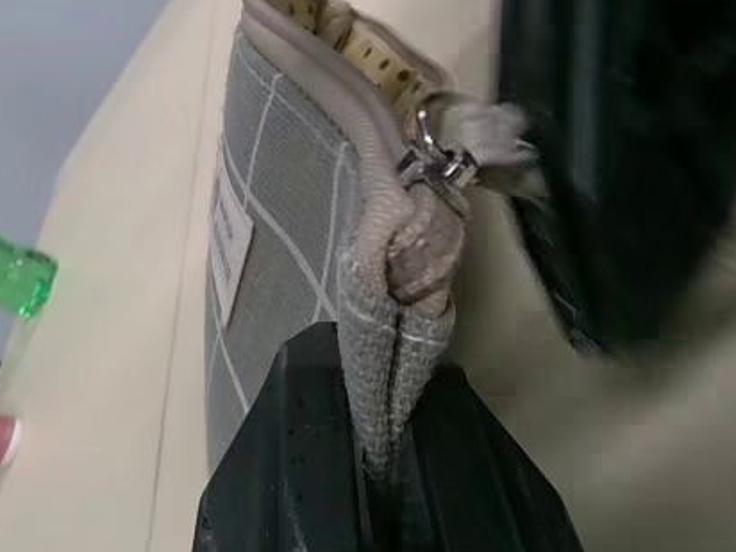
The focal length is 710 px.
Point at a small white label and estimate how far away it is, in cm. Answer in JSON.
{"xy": [229, 236], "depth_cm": 15.9}
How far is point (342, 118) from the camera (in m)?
0.10
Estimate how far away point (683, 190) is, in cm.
7.7
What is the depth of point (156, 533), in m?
0.28
